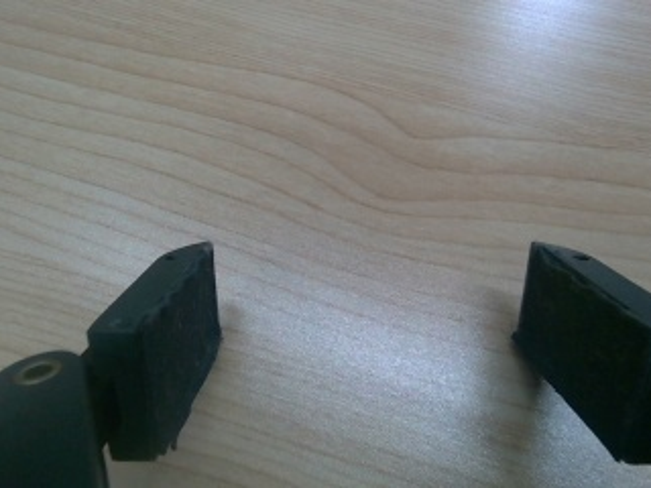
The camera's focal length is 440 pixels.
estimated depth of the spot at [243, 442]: 9.3 cm
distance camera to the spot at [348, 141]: 13.5 cm
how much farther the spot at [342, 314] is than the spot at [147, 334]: 4.7 cm
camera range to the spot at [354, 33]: 16.0 cm
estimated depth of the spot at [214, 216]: 12.2 cm
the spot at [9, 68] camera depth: 15.4 cm
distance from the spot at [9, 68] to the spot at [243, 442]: 15.1 cm
